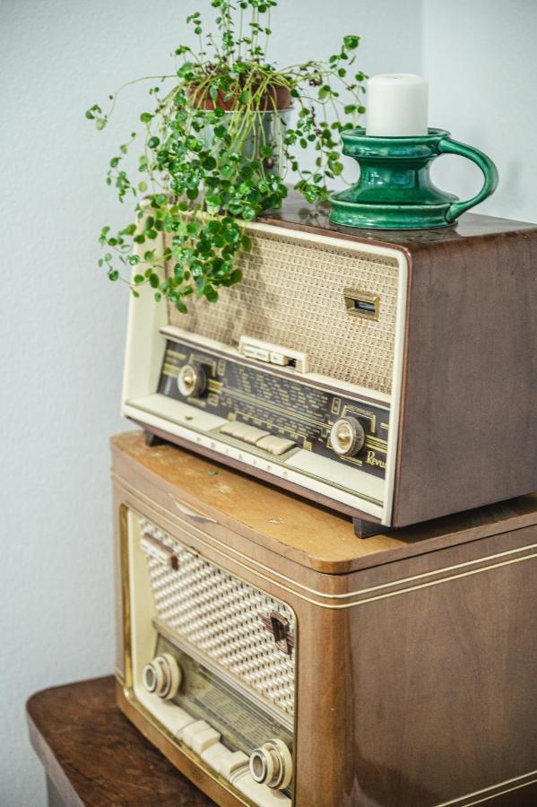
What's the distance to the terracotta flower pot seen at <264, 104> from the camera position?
151.8 cm
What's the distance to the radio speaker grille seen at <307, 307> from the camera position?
147.1 cm
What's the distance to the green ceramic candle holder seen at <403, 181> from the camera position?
142.9 cm
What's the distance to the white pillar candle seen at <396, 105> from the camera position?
140.7 cm
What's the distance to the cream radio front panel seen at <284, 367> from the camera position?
150.2 cm
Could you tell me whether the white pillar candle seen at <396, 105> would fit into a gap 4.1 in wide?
yep
